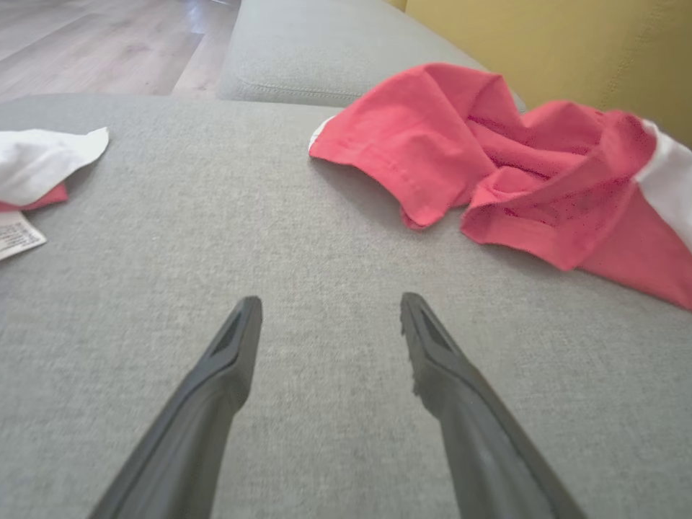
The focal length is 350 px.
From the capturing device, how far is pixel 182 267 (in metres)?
0.179

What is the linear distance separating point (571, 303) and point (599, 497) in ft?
0.327

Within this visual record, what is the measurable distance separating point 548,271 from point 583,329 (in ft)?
0.133

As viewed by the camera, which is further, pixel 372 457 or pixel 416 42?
pixel 416 42

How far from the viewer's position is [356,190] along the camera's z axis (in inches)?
9.85

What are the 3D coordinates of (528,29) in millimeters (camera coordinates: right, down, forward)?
(368, -464, 729)

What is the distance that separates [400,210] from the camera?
0.236 meters

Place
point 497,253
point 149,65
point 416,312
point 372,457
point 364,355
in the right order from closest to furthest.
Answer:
point 416,312 → point 372,457 → point 364,355 → point 497,253 → point 149,65

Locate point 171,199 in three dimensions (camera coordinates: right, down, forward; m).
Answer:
(-0.109, -0.038, 0.216)

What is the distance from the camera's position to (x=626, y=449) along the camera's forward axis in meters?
0.153

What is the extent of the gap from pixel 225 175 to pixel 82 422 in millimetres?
170

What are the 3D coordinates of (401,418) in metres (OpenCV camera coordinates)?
(0.023, 0.066, 0.145)

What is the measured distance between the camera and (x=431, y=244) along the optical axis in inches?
8.64

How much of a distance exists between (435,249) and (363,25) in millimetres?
748

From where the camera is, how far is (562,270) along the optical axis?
21.4cm

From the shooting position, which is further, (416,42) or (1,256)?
(416,42)

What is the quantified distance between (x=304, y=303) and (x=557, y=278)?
153 millimetres

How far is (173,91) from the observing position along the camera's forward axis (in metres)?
1.312

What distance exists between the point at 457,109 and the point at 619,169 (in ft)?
0.337

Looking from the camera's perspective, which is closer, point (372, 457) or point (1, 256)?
point (372, 457)

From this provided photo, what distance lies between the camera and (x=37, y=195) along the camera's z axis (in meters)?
0.188

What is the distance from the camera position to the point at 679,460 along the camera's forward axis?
15.3cm

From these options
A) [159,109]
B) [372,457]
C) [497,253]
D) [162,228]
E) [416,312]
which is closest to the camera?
[416,312]
